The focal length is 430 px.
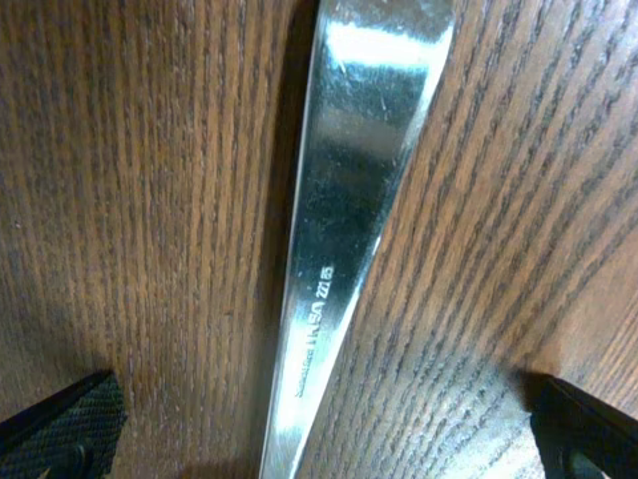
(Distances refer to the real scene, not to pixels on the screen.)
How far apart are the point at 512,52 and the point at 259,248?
51 mm

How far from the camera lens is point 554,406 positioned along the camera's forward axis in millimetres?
86

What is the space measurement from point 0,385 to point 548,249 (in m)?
0.118

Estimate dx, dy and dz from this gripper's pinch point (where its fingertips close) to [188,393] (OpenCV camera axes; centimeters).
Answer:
(-3.0, -0.1, 0.1)

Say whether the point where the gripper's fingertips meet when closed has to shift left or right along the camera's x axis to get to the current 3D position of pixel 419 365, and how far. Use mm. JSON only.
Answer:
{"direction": "right", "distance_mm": 20}

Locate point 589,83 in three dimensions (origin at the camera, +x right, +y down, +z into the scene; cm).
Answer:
(4.1, -2.4, 6.4)

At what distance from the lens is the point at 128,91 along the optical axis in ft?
0.216

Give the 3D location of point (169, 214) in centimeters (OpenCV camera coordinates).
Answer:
(-2.6, -0.4, 7.6)

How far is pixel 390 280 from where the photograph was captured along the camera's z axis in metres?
0.081

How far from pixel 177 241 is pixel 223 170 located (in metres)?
0.017

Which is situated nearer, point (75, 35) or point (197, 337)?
point (75, 35)

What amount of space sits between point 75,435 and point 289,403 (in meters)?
0.040

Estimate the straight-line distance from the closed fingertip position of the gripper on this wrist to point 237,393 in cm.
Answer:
1.9

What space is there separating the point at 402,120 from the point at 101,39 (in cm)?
4.6

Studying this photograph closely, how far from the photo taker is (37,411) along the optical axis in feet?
0.241

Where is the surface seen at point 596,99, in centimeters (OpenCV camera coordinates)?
(4.3, -2.2, 6.5)

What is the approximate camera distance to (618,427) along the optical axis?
0.068m

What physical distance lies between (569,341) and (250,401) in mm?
69

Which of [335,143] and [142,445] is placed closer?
[335,143]

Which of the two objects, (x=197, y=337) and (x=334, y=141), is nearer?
(x=334, y=141)

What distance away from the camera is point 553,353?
8.9 centimetres

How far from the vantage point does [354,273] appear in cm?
7.6

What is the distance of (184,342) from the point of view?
8.9 centimetres

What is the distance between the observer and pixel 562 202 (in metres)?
0.073
